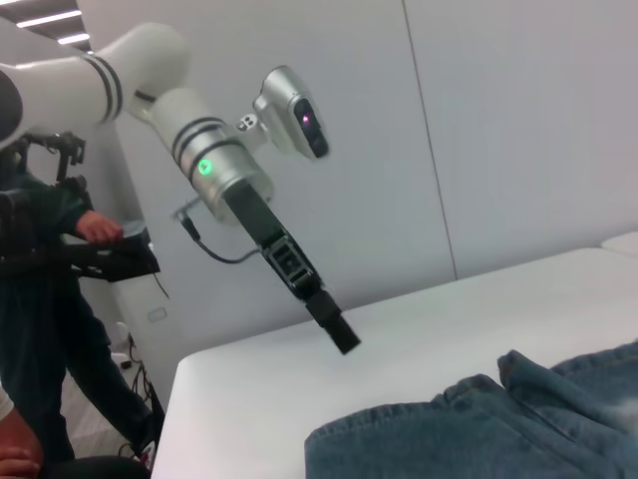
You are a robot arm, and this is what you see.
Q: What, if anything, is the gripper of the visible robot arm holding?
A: Nothing; it is empty.
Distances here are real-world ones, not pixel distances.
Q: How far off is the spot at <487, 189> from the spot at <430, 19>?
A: ~24.1cm
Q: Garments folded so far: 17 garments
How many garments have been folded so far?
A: So far, 17 garments have been folded.
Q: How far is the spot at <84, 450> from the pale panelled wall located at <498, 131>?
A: ~187.2cm
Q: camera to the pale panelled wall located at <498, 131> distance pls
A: ~83.4cm
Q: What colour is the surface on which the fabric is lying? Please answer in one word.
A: White
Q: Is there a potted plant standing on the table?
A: No, there is not.
